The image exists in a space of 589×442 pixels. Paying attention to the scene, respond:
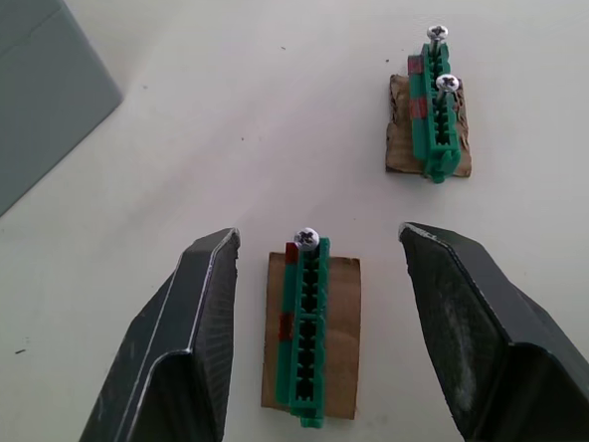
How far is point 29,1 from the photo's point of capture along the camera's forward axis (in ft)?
0.326

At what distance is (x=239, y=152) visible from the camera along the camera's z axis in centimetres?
13.8

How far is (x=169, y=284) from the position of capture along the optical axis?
0.069 metres

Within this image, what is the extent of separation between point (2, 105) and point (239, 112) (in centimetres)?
7.4

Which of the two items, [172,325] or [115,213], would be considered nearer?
[172,325]

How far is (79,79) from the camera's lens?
0.127 meters

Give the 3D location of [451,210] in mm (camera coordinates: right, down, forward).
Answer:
(49, -3, 122)

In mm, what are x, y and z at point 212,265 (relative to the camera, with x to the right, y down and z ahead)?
(-15, 8, 73)

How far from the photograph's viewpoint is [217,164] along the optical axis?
0.452 ft

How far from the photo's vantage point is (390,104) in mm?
139

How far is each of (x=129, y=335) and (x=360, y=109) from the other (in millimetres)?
110

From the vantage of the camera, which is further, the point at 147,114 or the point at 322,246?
the point at 147,114

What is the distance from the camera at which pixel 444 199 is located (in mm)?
124

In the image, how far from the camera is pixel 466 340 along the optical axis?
0.067m

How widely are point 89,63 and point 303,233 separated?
3.65 inches

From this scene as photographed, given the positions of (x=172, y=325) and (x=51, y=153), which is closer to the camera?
(x=172, y=325)

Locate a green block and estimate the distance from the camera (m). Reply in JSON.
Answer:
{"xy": [304, 331], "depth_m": 0.102}
